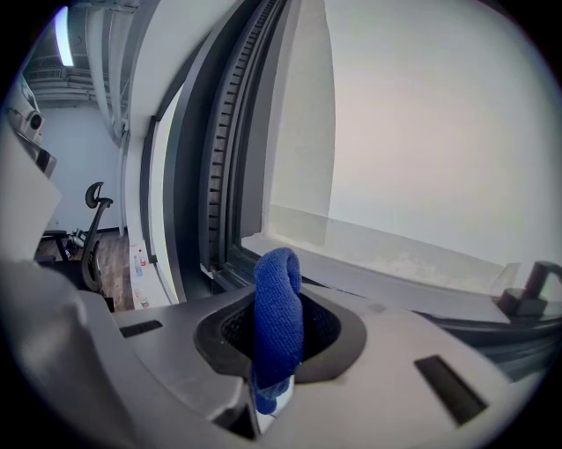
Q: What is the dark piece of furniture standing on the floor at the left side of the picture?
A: It is an office chair.
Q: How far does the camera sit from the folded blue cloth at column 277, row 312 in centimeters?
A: ~6 cm.
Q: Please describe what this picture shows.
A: A wide-angle view from a gripper shows a blue, knitted-looking fabric item in front of a large pale panel with a dark frame, with an office-like room visible at the left.
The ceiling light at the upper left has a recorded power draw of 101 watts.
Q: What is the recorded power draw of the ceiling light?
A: 101 watts
